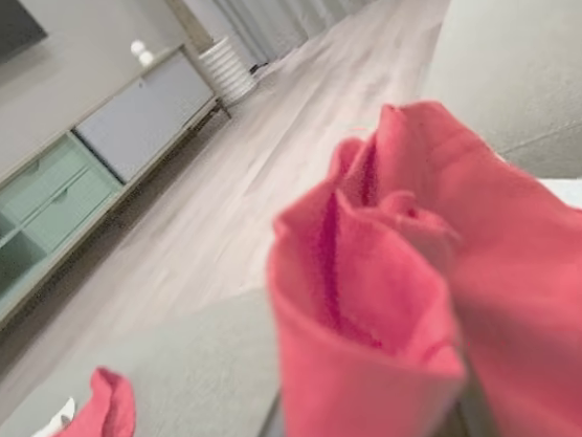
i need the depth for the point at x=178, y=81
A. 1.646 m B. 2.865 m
B.
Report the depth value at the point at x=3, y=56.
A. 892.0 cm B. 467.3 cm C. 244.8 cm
C.
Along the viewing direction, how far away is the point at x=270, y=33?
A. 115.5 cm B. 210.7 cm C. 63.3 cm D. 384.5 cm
D.
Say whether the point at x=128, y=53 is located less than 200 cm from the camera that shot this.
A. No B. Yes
A.
